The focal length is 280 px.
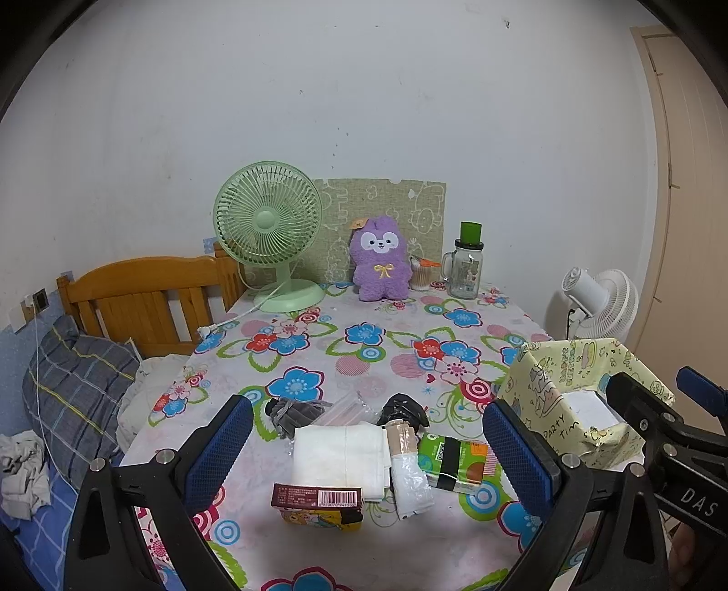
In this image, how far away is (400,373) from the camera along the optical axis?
1.350 ft

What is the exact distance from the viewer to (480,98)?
55.6cm

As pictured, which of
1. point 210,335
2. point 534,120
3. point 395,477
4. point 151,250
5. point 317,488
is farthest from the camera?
point 151,250

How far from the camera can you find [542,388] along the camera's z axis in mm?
239

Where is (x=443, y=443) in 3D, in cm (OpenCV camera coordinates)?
(8.0, 13.0, 26.3)

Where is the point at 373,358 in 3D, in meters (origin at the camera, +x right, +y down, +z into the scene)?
(0.011, 0.065, 0.447)

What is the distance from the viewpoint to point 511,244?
2.473ft

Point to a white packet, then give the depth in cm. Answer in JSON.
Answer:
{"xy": [412, 484], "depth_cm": 21.7}

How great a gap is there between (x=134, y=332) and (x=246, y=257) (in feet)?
2.150

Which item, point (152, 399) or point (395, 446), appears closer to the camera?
point (395, 446)

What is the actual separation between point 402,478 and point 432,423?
10.9 centimetres

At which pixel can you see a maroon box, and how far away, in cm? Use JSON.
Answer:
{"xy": [319, 500], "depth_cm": 18.3}

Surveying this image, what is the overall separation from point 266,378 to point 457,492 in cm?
30.6

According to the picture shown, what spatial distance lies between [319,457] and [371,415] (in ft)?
0.353

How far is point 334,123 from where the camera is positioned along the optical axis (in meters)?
0.585

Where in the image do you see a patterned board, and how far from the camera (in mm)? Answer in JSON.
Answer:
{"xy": [387, 218], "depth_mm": 692}

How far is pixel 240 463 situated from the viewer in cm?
25.8

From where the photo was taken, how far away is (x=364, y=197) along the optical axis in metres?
0.684

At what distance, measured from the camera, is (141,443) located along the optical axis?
9.75 inches

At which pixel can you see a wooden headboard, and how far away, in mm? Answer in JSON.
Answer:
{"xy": [146, 295], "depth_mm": 702}

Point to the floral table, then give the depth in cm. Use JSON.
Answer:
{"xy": [364, 336], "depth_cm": 51.0}

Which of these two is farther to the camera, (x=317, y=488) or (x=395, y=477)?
(x=395, y=477)

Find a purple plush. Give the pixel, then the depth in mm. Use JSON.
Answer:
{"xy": [380, 259], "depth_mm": 636}
